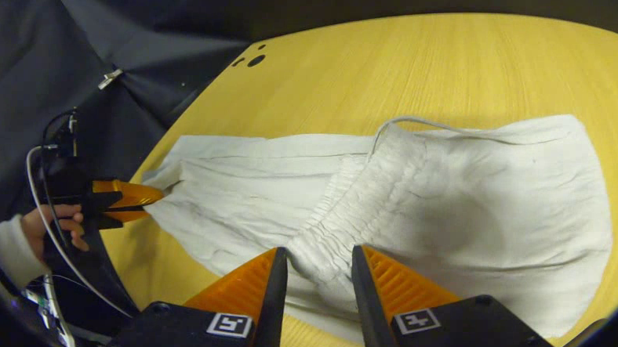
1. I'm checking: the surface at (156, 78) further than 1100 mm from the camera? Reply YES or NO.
NO
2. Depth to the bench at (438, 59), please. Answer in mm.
roughly 285 mm
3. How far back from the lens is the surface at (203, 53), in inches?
roughly 25 in
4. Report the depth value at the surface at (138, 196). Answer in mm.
roughly 319 mm
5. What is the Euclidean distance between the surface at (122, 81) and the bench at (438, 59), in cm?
roughly 99 cm
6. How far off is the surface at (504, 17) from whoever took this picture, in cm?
roughly 26 cm
